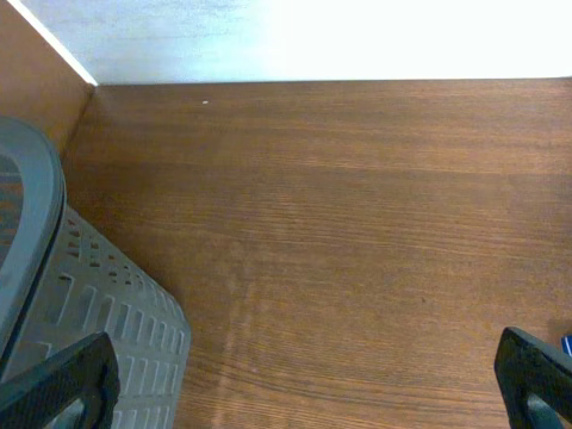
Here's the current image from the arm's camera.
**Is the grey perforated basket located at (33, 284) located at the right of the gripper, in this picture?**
Nope.

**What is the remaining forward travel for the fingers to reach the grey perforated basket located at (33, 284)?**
0.073 metres.

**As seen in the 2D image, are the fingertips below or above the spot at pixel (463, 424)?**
Above.

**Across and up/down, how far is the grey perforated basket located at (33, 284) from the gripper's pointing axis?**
Left: 0.125 metres / down: 0.033 metres.

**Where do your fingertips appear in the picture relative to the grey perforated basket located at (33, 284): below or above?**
Below.

